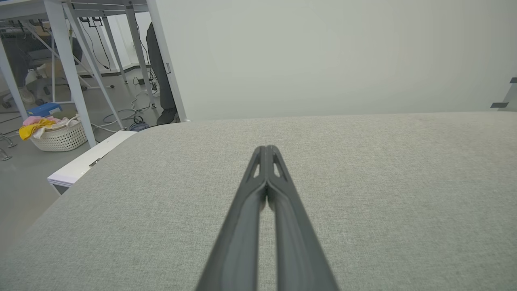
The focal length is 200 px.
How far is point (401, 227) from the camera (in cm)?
21.5
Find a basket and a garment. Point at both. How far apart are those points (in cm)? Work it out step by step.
Basket: at (61, 138), depth ≈ 107.3 cm
Garment: at (167, 103), depth ≈ 119.5 cm
Offset in the image plane ≈ 60.7 cm
Depth offset = 119.5 - 107.3 = 12.2 cm
Distance = √(offset in the image plane² + depth offset²) = √(60.7² + 12.2²) = 61.9 cm
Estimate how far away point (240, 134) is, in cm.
40.6
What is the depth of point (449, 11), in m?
0.525
